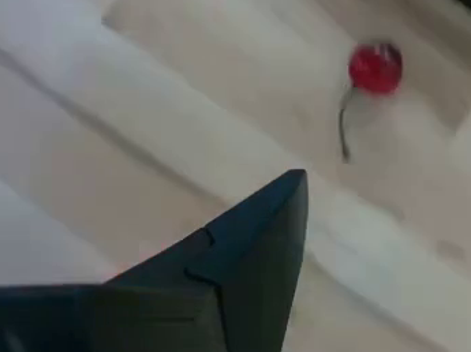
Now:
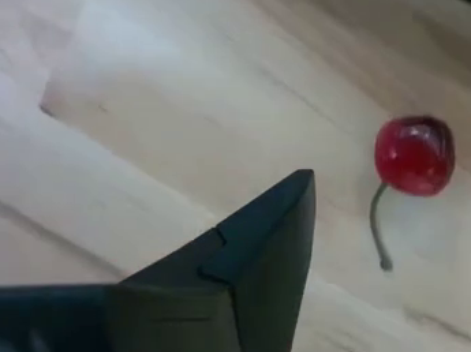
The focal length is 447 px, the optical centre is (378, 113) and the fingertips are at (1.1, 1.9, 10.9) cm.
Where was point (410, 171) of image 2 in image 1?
[373, 73]
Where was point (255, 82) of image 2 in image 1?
[267, 14]
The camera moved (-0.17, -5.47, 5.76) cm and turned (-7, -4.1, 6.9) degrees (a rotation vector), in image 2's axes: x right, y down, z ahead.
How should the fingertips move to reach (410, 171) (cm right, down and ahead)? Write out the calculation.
In image 1: (373, 73)
Lens distortion: small
Without the rotation = (373, 73) rotated by (7, 4.1, -6.9) degrees = (397, 16)
Parallax in y = 16 - 171 = -155 px
Pixels from centre = 16 - 113 = -97 px
Depth = (focal length · move down - pixels from centre · move ahead) / parallax = (447 · (-5.47) - (-97) · 5.76) / (-155) = (-2445.09 - (-558.72)) / (-155) = -1886.37 / (-155) = 12.2 cm
Right of the camera = (x - centre x) · depth / focal length = (410 - 378) · 12.2 / 447 = 0.9 cm
Down from the camera = (y - centre y) · depth / focal length = (171 - 113) · 12.2 / 447 = 1.6 cm
Offset = (right, down, depth) - fingertips = (0.9, 1.6, 12.2) - (1.1, 1.9, 10.9) = (-0.2, -0.3, 1.3) cm
Would the fingertips close on that exact spot? maybe
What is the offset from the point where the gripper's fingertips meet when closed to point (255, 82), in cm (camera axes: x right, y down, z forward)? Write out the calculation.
In image 1: (267, 14)
Lens distortion: small
Without the rotation = (267, 14) rotated by (7, 4.1, -6.9) degrees = (283, -30)
Parallax in y = -30 - 82 = -112 px
Pixels from centre = -30 - 113 = -143 px
Depth = (focal length · move down - pixels from centre · move ahead) / parallax = (447 · (-5.47) - (-143) · 5.76) / (-112) = (-2445.09 - (-823.68)) / (-112) = -1621.41 / (-112) = 14.5 cm
Right of the camera = (x - centre x) · depth / focal length = (255 - 378) · 14.5 / 447 = -4.0 cm
Down from the camera = (y - centre y) · depth / focal length = (82 - 113) · 14.5 / 447 = -1.0 cm
Offset = (right, down, depth) - fingertips = (-4.0, -1.0, 14.5) - (1.1, 1.9, 10.9) = (-5.1, -2.9, 3.6) cm
Would the fingertips close on that exact spot? no
